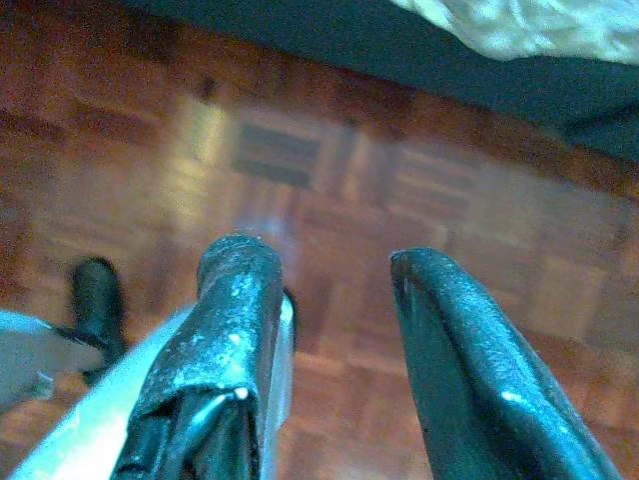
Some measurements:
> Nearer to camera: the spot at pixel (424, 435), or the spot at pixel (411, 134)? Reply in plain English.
Between the spot at pixel (424, 435) and the spot at pixel (411, 134), the one closer to the camera is the spot at pixel (424, 435).
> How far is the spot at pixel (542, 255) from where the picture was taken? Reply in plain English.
From the viewpoint of this photo, the spot at pixel (542, 255) is 70.6 cm away.
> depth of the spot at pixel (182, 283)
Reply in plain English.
The image puts the spot at pixel (182, 283) at a depth of 64.7 cm.
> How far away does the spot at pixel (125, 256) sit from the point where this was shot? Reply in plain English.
From the lens, the spot at pixel (125, 256) is about 63.8 cm away.
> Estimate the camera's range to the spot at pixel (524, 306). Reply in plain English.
The camera's distance to the spot at pixel (524, 306) comes out to 70.7 cm.
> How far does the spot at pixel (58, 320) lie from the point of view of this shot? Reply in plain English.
Seen from the camera, the spot at pixel (58, 320) lies at a depth of 63.6 cm.
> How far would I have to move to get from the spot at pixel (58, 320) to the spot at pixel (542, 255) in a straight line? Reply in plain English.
The Euclidean distance from the spot at pixel (58, 320) to the spot at pixel (542, 255) measures 82.7 cm.
